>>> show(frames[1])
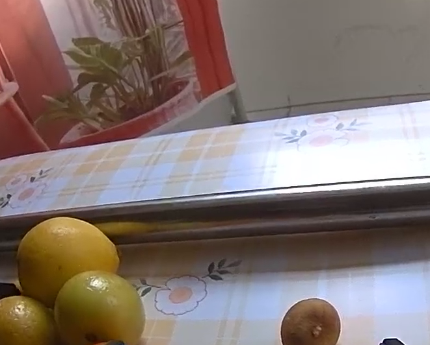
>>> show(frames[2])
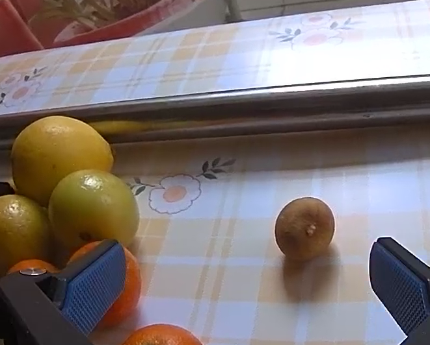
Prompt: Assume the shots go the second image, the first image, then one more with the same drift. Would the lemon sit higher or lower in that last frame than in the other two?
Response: lower

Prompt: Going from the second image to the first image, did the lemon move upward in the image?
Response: no

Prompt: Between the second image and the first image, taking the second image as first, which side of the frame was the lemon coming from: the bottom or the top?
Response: the top

